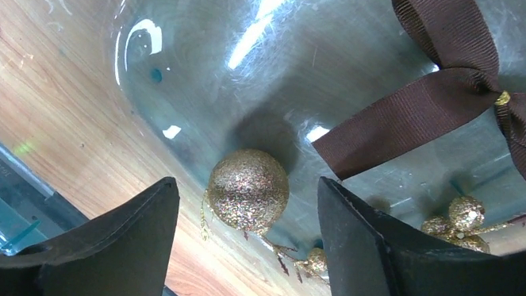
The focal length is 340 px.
- which closer to hand, the gold glitter ball at (247, 194) or the brown ribbon bow at (450, 95): the gold glitter ball
